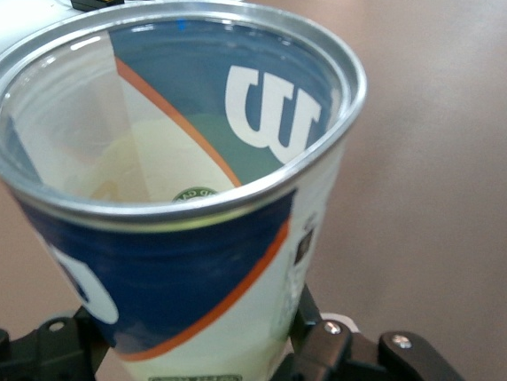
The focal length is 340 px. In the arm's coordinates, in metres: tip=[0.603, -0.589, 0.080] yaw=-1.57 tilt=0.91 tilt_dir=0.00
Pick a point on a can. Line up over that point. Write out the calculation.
Can: pixel (206, 248)
Spot straight below the gripper: (211, 357)
Offset right in the picture ≈ 0.007 m
Offset up in the picture ≈ -0.038 m (as if seen from straight overhead; perspective puts the point's pixel above the landing spot)
Picture right, in the arm's axes = (cos(yaw), sin(yaw)) = (cos(-1.57), sin(-1.57)) = (0.001, -1.000)
Picture up, in the arm's axes = (-sin(yaw), cos(yaw)) = (1.000, 0.001)
Move = offset right × picture right + offset up × picture up = 0.007 × (0.001, -1.000) + (-0.038) × (1.000, 0.001) = (-0.038, -0.007) m
New position = tip + move = (0.603, -0.589) + (-0.038, -0.007) = (0.565, -0.596) m
Distance to move = √((-0.038)² + (-0.007)²) = 0.039 m
Lined up already (within 0.02 m)? 0.039 ≥ 0.02, so no
